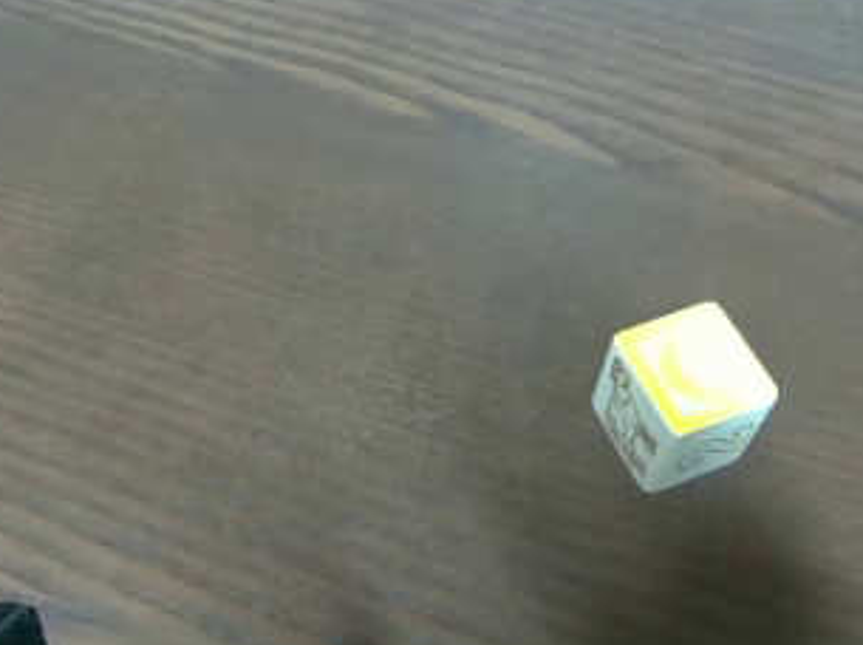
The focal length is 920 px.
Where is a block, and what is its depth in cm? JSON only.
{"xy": [686, 391], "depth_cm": 20.8}
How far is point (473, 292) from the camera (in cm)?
25.8
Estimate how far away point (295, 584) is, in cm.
20.6
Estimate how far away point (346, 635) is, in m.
0.20
